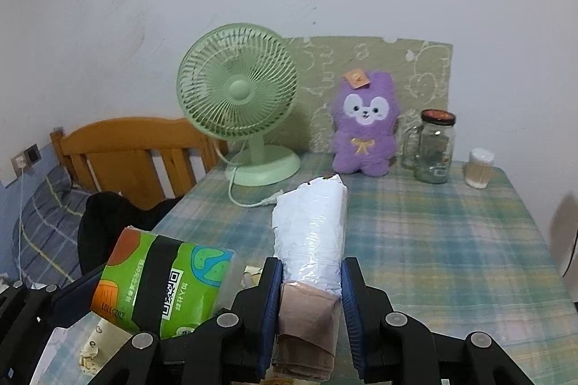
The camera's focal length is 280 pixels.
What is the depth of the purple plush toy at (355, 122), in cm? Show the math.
Real size ~ 12.6 cm
Opposite edges: (334, 122), (394, 124)
Size in pixels = sqrt((394 - 334)**2 + (124 - 122)**2) = 60 px
Depth = focal length * real size / size in pixels = 280 * 12.6 / 60 = 58.8 cm
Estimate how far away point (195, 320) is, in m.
0.10
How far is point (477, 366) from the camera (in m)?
0.06
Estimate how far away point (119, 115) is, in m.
0.76
